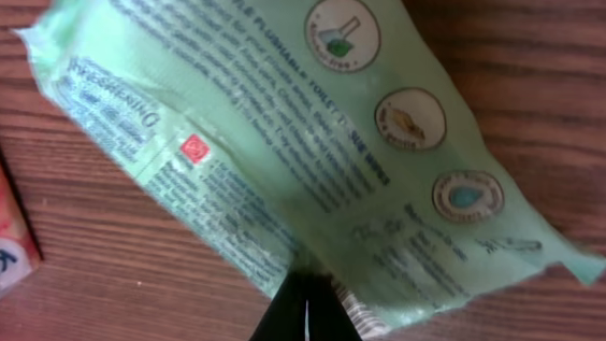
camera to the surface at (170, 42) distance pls about 7.2cm
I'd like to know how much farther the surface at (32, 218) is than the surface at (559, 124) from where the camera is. about 5.6cm
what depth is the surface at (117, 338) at about 15.7cm
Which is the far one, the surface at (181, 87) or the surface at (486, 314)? the surface at (486, 314)
